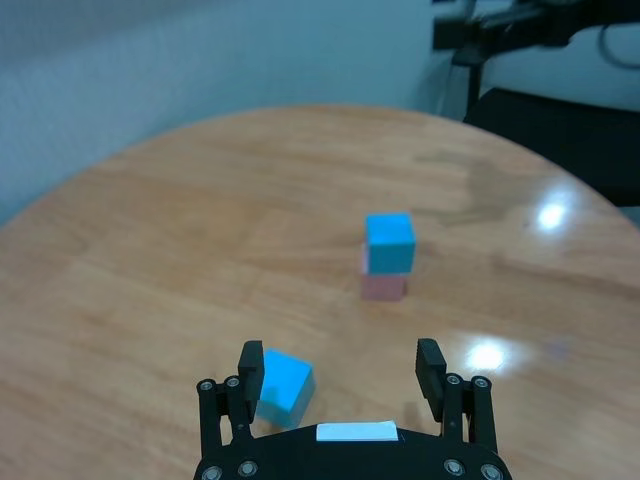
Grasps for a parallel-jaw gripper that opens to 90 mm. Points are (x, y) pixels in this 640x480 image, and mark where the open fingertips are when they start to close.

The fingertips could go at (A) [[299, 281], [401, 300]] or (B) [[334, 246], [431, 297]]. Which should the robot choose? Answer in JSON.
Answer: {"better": "B", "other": "slips"}

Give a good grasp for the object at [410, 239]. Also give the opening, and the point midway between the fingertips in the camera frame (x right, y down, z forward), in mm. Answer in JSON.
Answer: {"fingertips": [[348, 260], [423, 259]], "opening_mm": 53, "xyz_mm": [50, 11, 282]}

